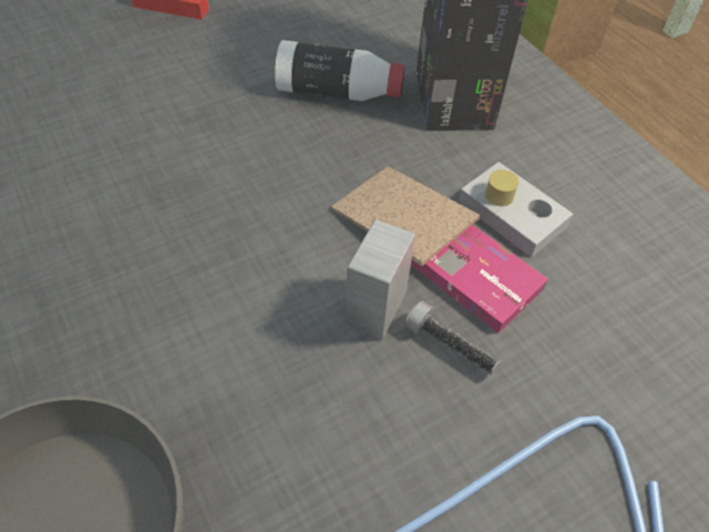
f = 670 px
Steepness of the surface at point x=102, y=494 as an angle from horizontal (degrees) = 0 deg
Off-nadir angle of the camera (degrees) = 37 deg
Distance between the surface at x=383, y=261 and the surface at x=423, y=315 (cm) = 5.9 cm
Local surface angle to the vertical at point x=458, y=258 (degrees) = 90 deg
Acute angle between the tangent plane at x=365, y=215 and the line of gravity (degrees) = 80 deg
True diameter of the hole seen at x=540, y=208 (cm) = 2.0 cm
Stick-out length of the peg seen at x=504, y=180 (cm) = 1.8 cm
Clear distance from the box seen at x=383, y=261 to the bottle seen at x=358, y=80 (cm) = 19.5 cm
